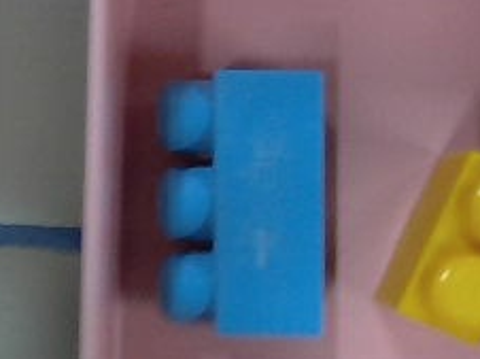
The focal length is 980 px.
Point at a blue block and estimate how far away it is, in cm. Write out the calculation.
Pixel: (255, 202)
Edge pixels: (242, 71), (242, 334)
Size in the image = 334 − 71 = 263 px
True size ≈ 9.4 cm
Depth = focal length × true size / size in the image = 980 × 9.4 / 263 = 35.0 cm
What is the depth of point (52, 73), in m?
0.383
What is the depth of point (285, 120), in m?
0.349
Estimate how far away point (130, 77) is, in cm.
38.1
